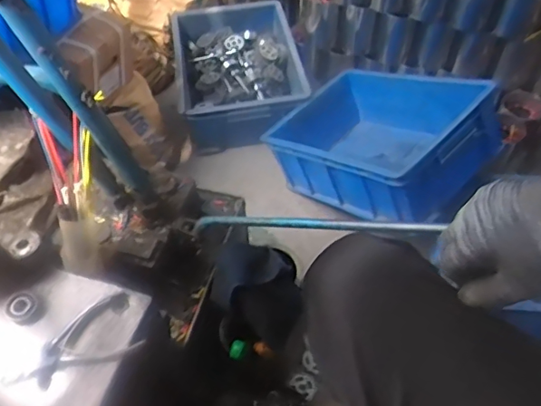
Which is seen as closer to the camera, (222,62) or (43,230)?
(43,230)

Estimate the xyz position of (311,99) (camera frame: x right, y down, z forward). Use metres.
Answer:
(0.092, -0.234, 1.176)

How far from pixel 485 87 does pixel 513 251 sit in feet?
1.997

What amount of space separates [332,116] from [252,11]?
1.210 feet

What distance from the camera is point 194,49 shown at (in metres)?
1.350

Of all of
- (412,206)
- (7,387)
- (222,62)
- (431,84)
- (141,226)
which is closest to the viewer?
(7,387)

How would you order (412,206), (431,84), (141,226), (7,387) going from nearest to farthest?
(7,387) < (141,226) < (412,206) < (431,84)

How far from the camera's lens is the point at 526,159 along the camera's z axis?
1078 millimetres

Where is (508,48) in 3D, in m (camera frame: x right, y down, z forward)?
(0.560, -0.363, 1.226)

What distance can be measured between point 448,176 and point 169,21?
83.9 centimetres

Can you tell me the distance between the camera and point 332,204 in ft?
3.538

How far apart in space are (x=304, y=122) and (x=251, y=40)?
29.8cm

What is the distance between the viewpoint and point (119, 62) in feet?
3.453

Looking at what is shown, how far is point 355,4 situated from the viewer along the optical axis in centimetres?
113.7

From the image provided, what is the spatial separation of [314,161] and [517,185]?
0.579 meters

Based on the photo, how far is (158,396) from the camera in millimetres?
804

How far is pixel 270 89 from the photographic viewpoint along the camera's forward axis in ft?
4.040

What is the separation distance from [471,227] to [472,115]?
1.808 feet

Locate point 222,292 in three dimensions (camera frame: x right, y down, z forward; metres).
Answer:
(-0.066, 0.122, 0.713)

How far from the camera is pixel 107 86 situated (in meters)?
1.048

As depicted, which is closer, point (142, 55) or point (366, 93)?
point (366, 93)

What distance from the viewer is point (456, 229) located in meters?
0.450

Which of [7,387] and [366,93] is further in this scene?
[366,93]
